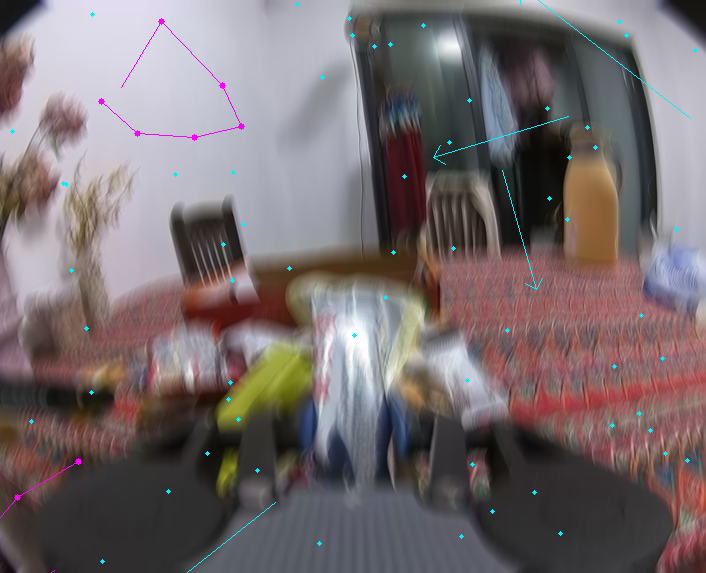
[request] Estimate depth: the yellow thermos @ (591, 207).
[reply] roughly 0.54 m
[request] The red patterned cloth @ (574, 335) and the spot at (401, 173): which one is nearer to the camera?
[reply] the red patterned cloth @ (574, 335)
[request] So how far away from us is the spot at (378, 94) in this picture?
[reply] roughly 1.74 m
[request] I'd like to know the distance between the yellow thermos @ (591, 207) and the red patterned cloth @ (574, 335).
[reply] roughly 0.41 m
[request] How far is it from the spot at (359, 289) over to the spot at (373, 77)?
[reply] roughly 2.18 m
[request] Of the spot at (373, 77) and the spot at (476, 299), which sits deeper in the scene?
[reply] the spot at (373, 77)
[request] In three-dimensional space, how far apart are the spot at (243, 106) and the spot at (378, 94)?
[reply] roughly 0.87 m
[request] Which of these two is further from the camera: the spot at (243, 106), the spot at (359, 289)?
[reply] the spot at (243, 106)
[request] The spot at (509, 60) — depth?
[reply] roughly 2.02 m
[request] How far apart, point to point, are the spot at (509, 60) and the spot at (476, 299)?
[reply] roughly 3.03 m
